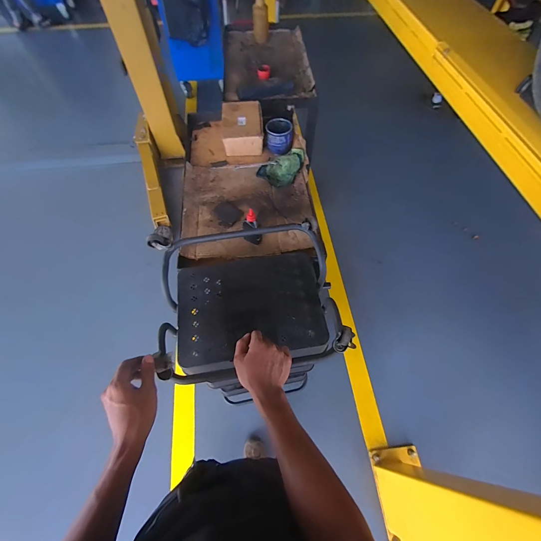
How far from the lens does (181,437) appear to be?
1.311 metres

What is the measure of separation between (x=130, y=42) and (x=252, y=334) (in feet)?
6.956

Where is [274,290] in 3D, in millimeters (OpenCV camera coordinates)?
(11, 51, 723)

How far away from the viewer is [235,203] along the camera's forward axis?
3.278ft

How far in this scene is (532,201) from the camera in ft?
3.520

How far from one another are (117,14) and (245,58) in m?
0.801

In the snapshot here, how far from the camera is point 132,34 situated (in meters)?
1.710

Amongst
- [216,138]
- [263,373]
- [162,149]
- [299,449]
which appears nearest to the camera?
[299,449]

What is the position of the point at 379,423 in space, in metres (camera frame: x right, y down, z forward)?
(0.529, 0.745, 1.350)

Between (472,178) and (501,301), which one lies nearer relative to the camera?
(501,301)

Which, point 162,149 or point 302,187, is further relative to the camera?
point 162,149

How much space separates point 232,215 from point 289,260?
0.322m

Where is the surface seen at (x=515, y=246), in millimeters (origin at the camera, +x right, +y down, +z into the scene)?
(1570, -152, 1774)

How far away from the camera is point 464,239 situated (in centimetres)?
212.0

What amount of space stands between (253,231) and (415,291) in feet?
7.154

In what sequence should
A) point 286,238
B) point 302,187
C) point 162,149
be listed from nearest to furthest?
point 286,238, point 302,187, point 162,149

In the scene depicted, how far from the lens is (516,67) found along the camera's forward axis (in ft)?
4.216

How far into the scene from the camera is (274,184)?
103.9cm

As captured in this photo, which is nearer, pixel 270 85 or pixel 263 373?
pixel 263 373

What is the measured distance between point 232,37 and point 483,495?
2.439 meters

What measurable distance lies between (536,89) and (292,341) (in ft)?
4.523

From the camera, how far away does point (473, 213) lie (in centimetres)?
210.2

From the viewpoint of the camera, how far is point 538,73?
1069 mm
